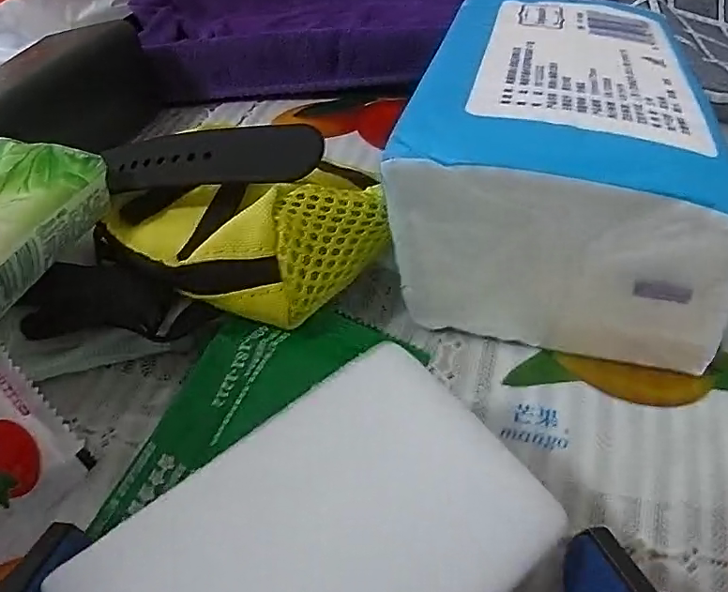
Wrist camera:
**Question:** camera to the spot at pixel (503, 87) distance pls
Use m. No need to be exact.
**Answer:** 0.14

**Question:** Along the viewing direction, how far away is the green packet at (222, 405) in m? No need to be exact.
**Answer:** 0.14

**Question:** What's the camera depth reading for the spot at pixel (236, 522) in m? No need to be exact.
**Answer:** 0.09

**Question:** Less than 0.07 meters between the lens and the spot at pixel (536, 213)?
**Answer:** No

